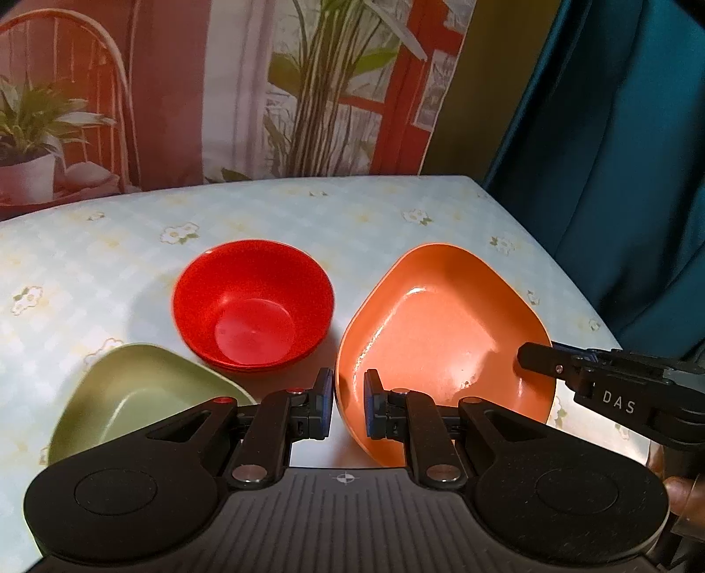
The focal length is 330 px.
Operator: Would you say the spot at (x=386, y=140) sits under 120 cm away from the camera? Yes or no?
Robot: yes
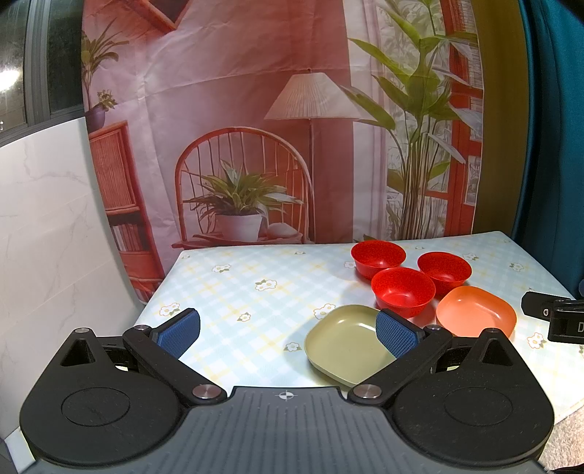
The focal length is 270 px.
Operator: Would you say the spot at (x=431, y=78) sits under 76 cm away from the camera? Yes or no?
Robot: yes
